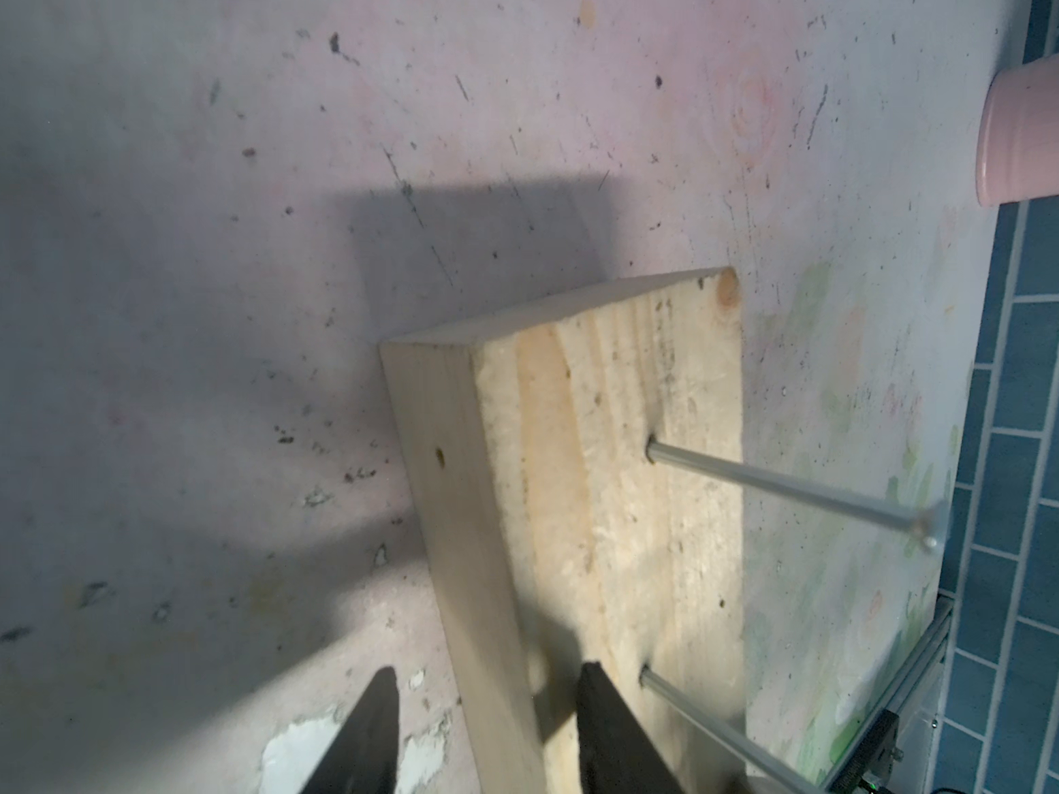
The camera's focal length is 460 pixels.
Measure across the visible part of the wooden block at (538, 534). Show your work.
Physical size ≈ 8.5 cm
Opposite edges: (424, 537), (741, 529)
Size in the image = sqrt((741 - 424)^2 + (537 - 529)^2) = 317 px
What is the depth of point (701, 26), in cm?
14.8
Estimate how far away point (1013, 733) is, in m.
0.509
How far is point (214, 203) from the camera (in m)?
0.082
